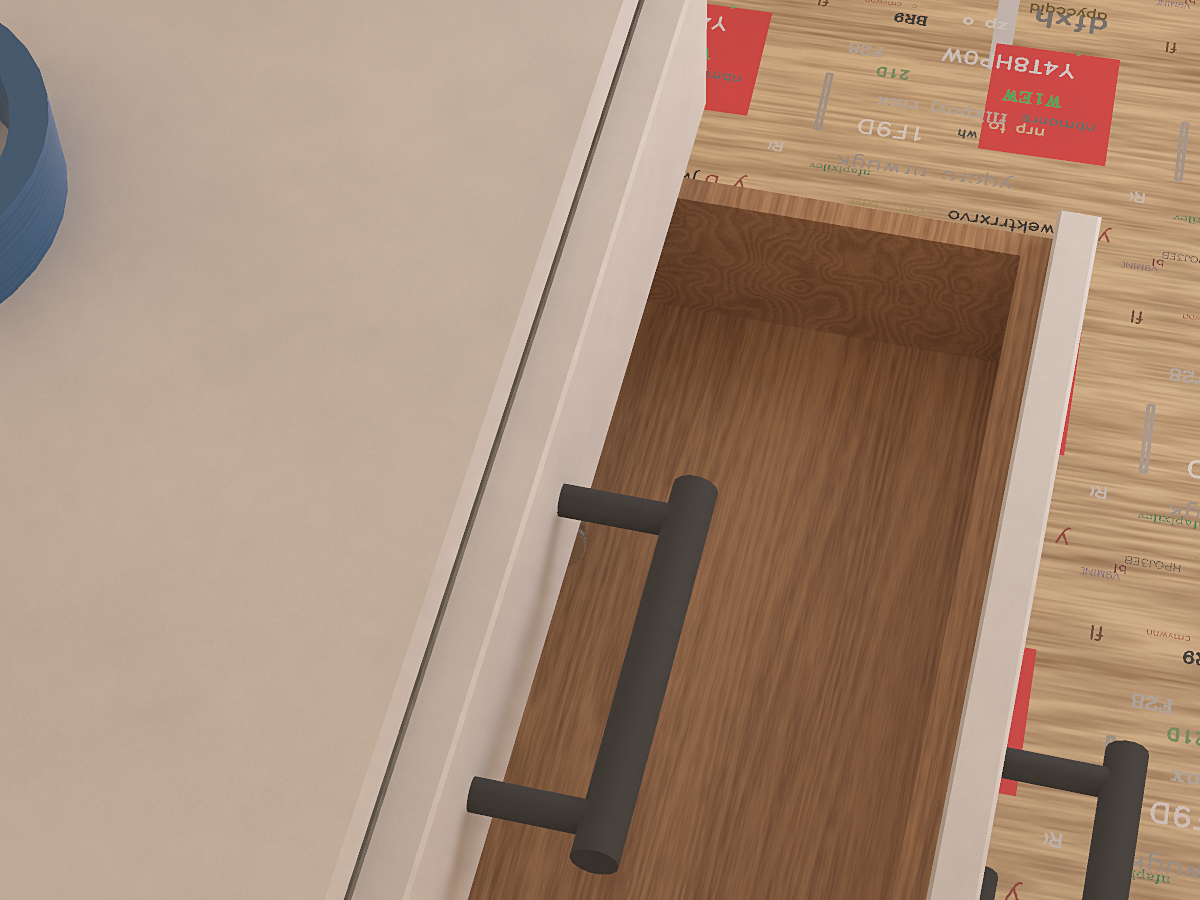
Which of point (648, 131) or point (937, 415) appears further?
point (937, 415)

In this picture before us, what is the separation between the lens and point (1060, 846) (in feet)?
3.270

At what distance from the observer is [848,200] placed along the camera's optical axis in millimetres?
1181

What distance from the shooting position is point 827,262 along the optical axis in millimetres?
784

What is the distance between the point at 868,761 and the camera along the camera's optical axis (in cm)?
72.5

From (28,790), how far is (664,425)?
288 mm

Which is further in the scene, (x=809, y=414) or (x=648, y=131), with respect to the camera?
(x=809, y=414)

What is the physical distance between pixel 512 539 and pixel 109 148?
0.141 meters

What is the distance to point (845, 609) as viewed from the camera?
753 mm

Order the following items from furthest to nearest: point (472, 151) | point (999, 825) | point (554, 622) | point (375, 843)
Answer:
point (999, 825), point (554, 622), point (472, 151), point (375, 843)

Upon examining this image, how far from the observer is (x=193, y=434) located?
23.52 inches

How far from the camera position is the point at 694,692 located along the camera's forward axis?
2.423 ft

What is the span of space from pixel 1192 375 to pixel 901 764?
17.47 inches

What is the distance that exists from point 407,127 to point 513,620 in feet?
0.406

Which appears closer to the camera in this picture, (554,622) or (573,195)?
(573,195)

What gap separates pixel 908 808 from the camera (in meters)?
0.717

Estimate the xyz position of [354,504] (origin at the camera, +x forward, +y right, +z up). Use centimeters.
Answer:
(58.6, -5.2, -1.2)

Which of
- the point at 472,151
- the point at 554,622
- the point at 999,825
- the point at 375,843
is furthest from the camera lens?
the point at 999,825

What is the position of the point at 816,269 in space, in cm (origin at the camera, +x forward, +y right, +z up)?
(78.8, 6.2, 5.2)

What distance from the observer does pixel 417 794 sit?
563mm

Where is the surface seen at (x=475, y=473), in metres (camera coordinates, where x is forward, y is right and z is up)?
(0.599, -0.027, -0.005)

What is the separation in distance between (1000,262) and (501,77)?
0.582 feet

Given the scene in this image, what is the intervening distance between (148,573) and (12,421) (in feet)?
0.173
